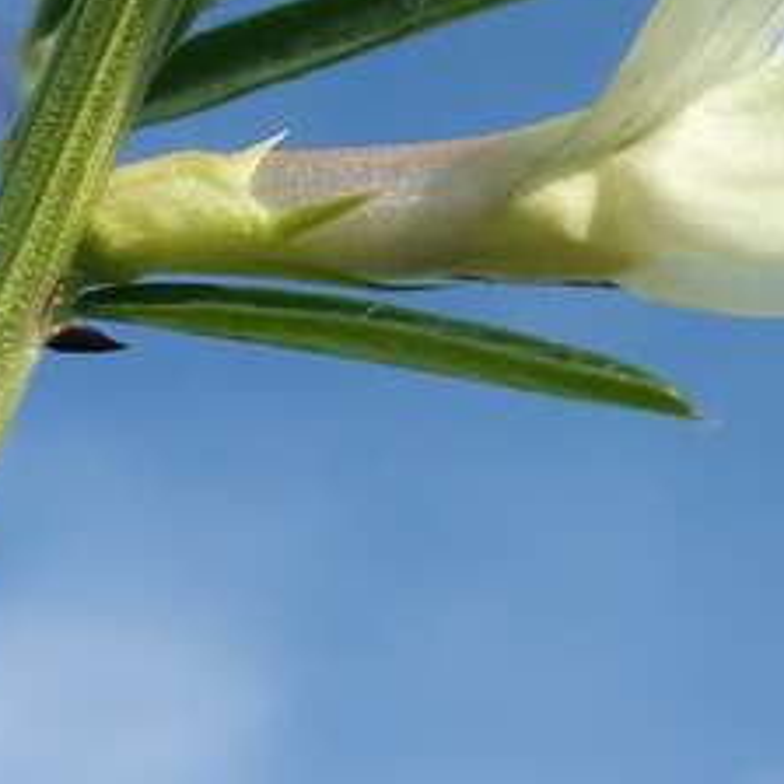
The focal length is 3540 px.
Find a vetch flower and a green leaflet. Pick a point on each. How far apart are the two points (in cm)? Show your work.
Vetch flower: at (659, 134), depth ≈ 10.3 cm
Green leaflet: at (383, 341), depth ≈ 9.5 cm
Gap in the image plane ≈ 0.9 cm
Depth gap = 10.3 − 9.5 = 0.8 cm
Distance = √(gap in the image plane² + depth gap²) = √(0.9² + 0.8²) = 1.2 cm
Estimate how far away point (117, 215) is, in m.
0.095
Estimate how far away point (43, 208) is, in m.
0.090
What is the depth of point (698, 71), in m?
0.102
